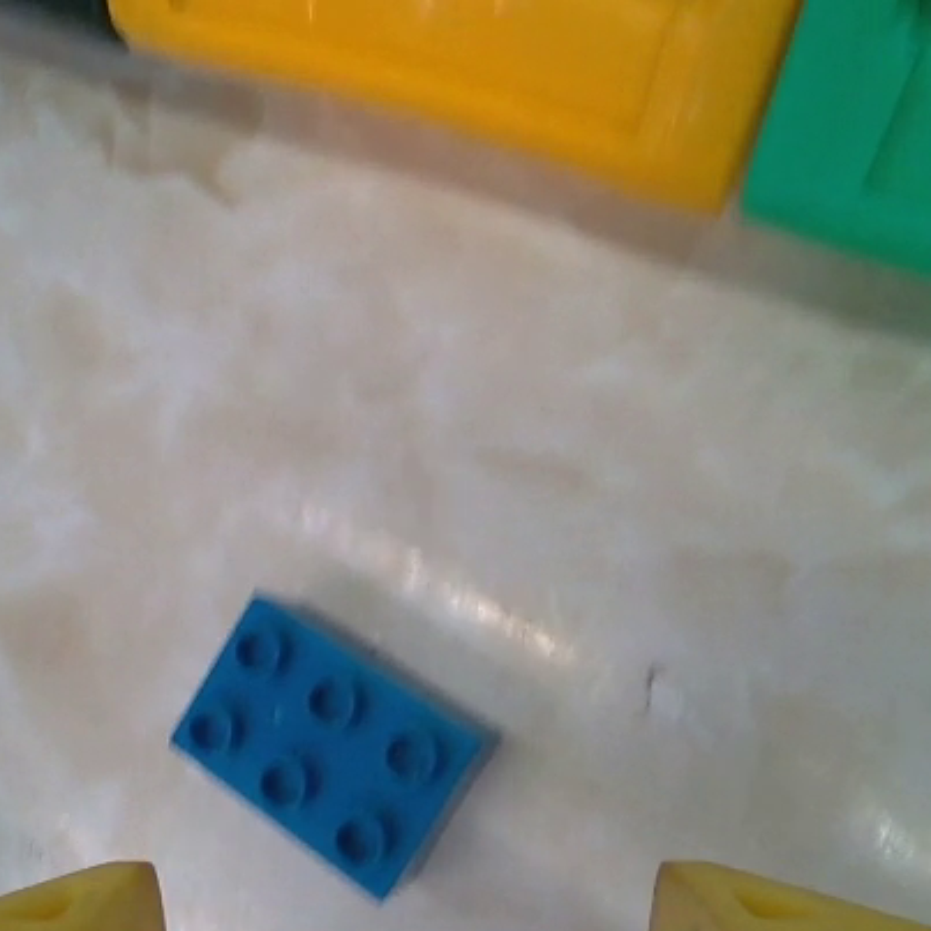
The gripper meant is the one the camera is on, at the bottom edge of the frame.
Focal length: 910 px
### Euclidean distance, fingertips → the orange-yellow plastic bin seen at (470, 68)?
Roughly 12.5 cm.

### On which side, left or right, of the fingers is the small blue studded plastic brick?
Left.

### What distance separates the small blue studded plastic brick from the camera?
Roughly 15.2 cm.

